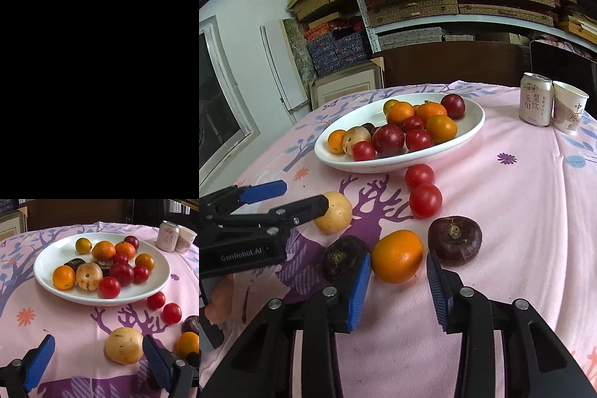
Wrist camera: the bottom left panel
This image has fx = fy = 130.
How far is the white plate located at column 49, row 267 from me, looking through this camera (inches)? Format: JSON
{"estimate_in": 9.2}
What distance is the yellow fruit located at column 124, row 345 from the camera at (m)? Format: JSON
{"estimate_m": 0.117}
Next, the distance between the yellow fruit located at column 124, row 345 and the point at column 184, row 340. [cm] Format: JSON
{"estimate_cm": 8.4}
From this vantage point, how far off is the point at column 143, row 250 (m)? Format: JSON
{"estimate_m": 0.283}
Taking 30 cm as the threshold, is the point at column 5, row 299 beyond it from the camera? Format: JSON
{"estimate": false}
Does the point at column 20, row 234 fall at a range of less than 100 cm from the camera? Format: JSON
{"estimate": true}
